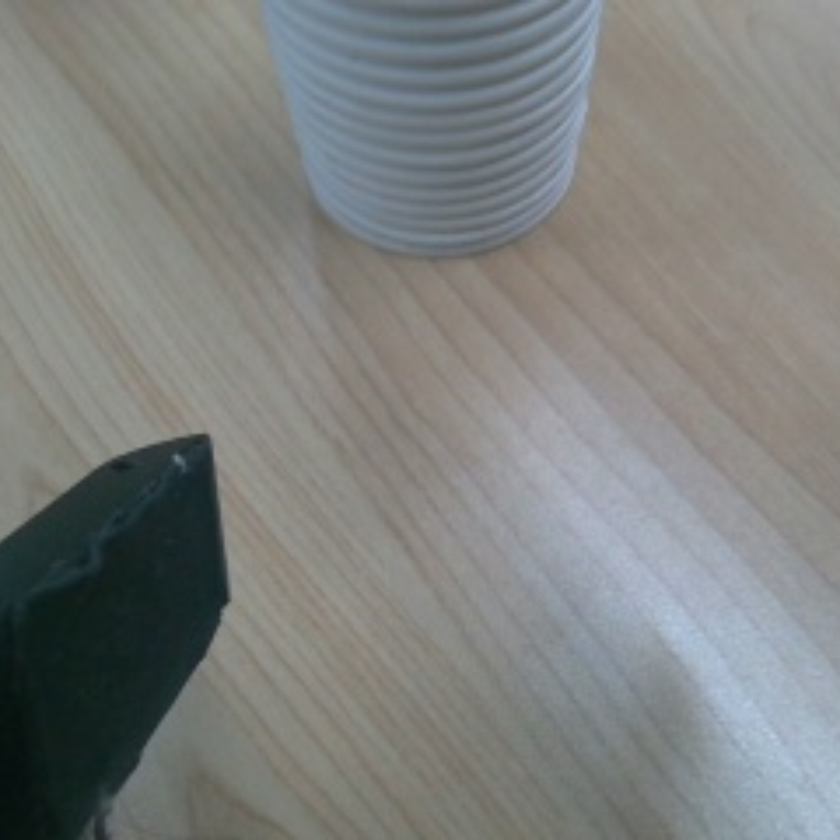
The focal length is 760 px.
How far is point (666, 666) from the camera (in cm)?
14.9
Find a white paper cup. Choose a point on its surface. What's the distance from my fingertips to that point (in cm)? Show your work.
Where the fingertips would meet: at (566, 463), depth ≈ 11.2 cm
White paper cup: at (439, 85), depth ≈ 14.3 cm
Ahead = object depth - fingertip depth = 14.3 - 11.2 = 3.1 cm
Right of the fingertips ≈ -2.1 cm
Down from the fingertips ≈ -7.0 cm
Total distance = √(ahead² + right² + down²) = √(3.1² + (-2.1)² + (-7.0)²) = 7.9 cm
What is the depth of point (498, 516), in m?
0.161
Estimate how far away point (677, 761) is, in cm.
14.2
